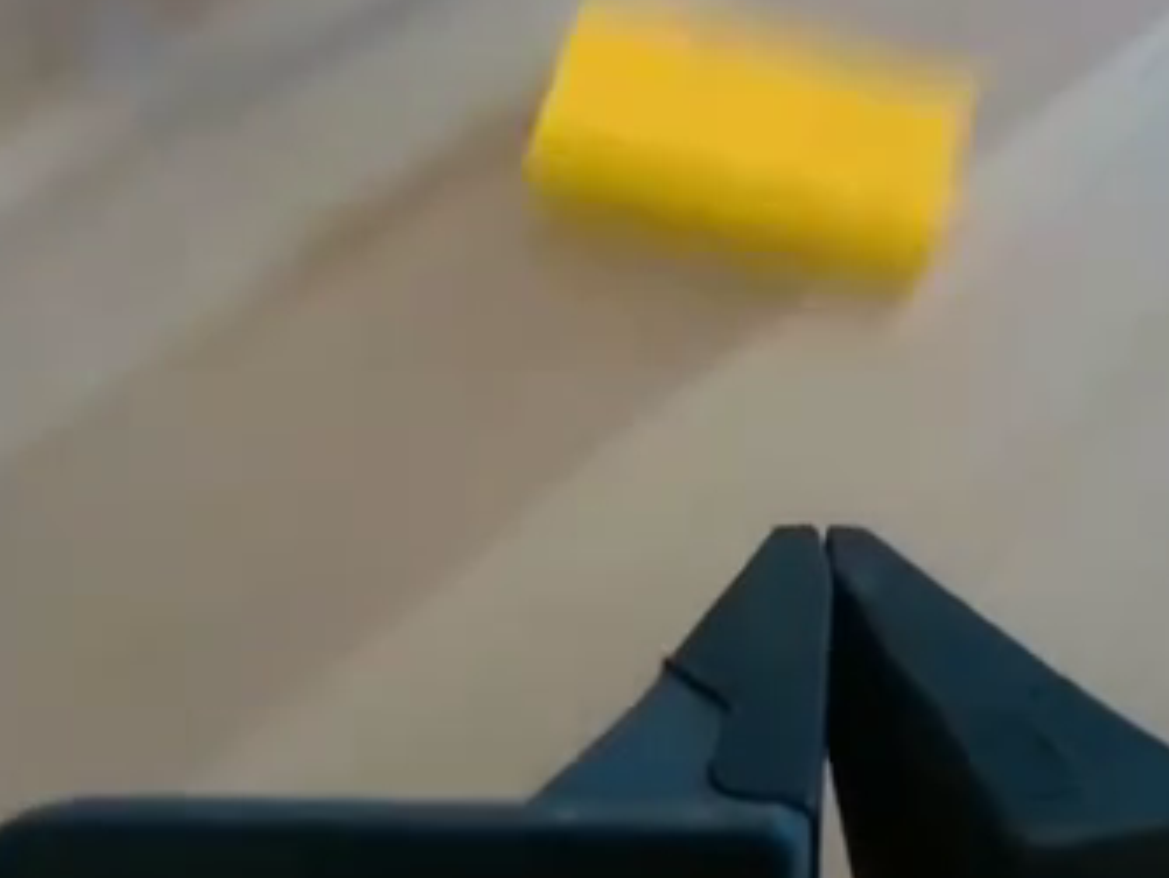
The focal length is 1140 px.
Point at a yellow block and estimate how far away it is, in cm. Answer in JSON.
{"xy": [740, 127], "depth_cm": 16.9}
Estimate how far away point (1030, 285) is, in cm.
18.4
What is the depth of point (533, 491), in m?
0.159
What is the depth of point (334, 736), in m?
0.143
